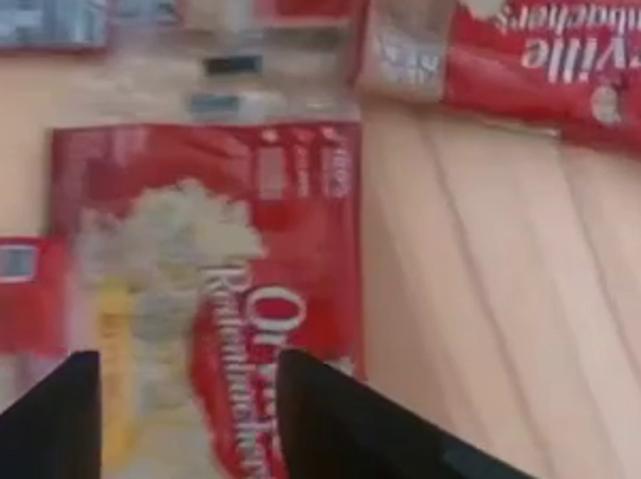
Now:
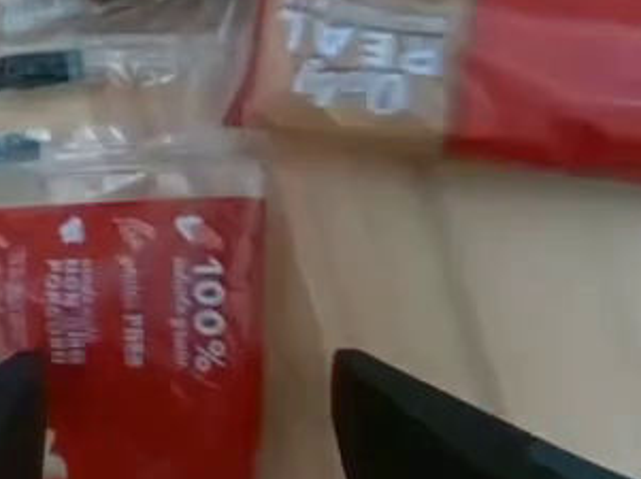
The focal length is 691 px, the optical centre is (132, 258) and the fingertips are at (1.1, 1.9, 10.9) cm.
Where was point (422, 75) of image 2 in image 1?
[431, 70]
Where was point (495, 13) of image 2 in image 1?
[458, 46]
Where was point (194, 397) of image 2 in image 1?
[333, 210]
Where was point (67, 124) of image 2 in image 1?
[256, 90]
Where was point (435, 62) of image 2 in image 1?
[435, 65]
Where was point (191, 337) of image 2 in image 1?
[332, 182]
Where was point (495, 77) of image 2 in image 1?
[459, 73]
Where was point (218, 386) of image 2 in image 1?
[345, 204]
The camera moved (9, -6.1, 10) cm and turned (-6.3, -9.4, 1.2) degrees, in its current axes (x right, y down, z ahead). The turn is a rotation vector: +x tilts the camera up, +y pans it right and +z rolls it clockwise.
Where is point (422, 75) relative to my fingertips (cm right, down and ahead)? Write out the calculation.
Same point in image 1: (431, 70)
Lens distortion: small
Without the rotation = (431, 70) rotated by (6.3, 9.4, -1.2) degrees = (588, -45)
Shift in x = 588 - 422 = 166 px
Pixels from centre = 588 - 132 = 456 px
Depth = (focal length × move right - pixels from centre × move ahead) / shift = (691 × 9 - 456 × 10) / 166 = (6219 - 4560) / 166 = 1659 / 166 = 10.0 cm
Right of the camera = (x - centre x) × depth / focal length = (422 - 132) × 10.0 / 691 = 4.2 cm
Down from the camera = (y - centre y) × depth / focal length = (75 - 258) × 10.0 / 691 = -2.6 cm
From the fingertips = (right, down, depth) - fingertips = (4.2, -2.6, 10.0) - (1.1, 1.9, 10.9) = (3.1, -4.5, -0.9) cm
Between the fingers? no
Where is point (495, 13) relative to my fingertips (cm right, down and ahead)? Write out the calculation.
Same point in image 1: (458, 46)
Lens distortion: small
Without the rotation = (458, 46) rotated by (6.3, 9.4, -1.2) degrees = (623, -77)
Shift in x = 623 - 495 = 128 px
Pixels from centre = 623 - 132 = 491 px
Depth = (focal length × move right - pixels from centre × move ahead) / shift = (691 × 9 - 491 × 10) / 128 = (6219 - 4910) / 128 = 1309 / 128 = 10.2 cm
Right of the camera = (x - centre x) × depth / focal length = (495 - 132) × 10.2 / 691 = 5.4 cm
Down from the camera = (y - centre y) × depth / focal length = (13 - 258) × 10.2 / 691 = -3.6 cm
From the fingertips = (right, down, depth) - fingertips = (5.4, -3.6, 10.2) - (1.1, 1.9, 10.9) = (4.3, -5.5, -0.7) cm
Between the fingers? no
